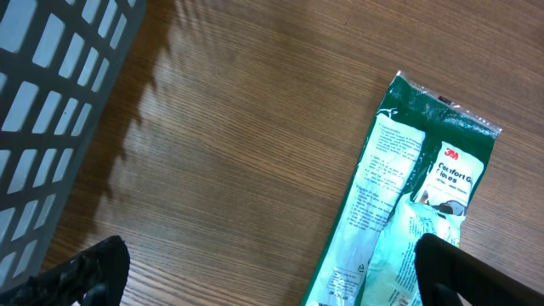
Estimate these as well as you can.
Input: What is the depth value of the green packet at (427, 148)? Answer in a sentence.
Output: Relative to the camera, the green packet at (427, 148) sits at a depth of 27.8 cm.
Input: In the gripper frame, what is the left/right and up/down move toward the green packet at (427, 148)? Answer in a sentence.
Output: The alignment correction needed for the green packet at (427, 148) in gripper coordinates is 15.8 cm right and 4.5 cm down.
